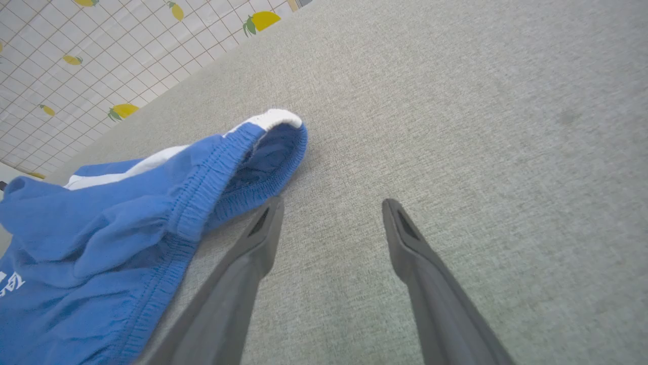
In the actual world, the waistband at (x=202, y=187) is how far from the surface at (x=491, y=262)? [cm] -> Around 13.8 centimetres, point to point.
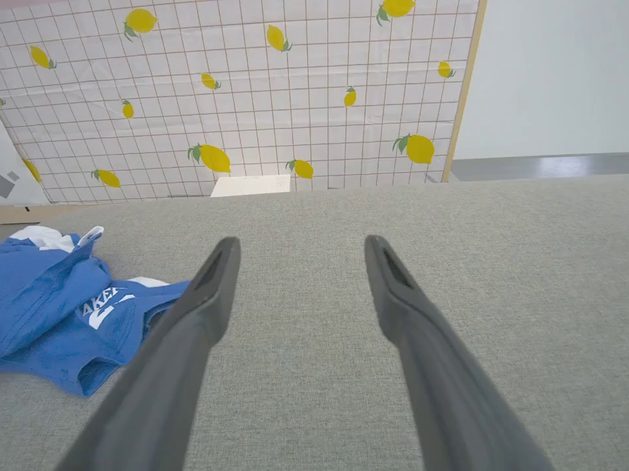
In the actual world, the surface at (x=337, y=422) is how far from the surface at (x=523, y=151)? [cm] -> Around 123.4 centimetres, point to point.
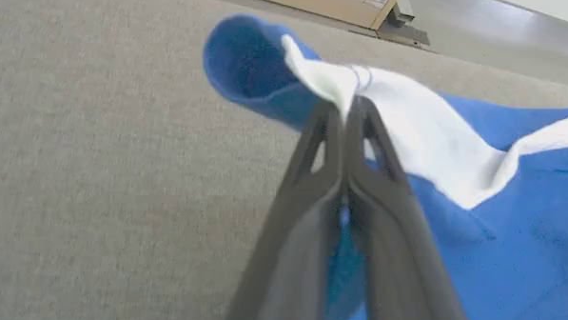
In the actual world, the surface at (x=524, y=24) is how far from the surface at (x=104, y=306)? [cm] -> Around 142.8 centimetres, point to point.
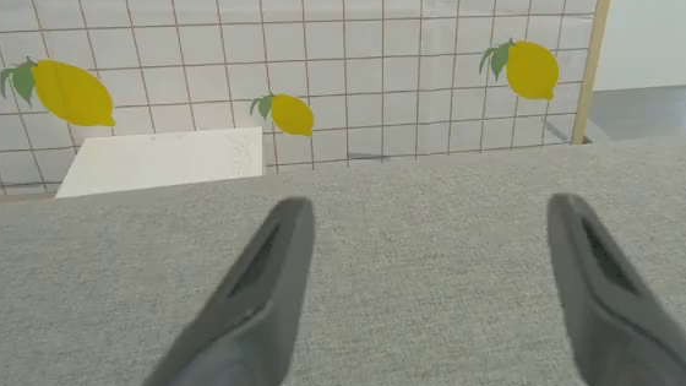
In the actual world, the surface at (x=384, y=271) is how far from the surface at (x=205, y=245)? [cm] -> Around 7.3 centimetres, point to point.
